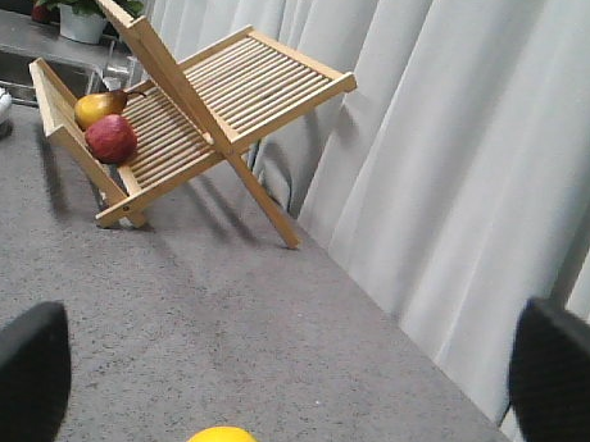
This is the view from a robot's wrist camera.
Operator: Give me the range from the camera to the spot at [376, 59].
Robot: 896 mm
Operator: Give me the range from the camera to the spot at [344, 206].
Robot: 944 mm
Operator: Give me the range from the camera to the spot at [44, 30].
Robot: 2090 mm
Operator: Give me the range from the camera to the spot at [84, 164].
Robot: 801 mm
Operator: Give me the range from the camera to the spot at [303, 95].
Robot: 901 mm
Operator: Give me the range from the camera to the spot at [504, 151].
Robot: 728 mm
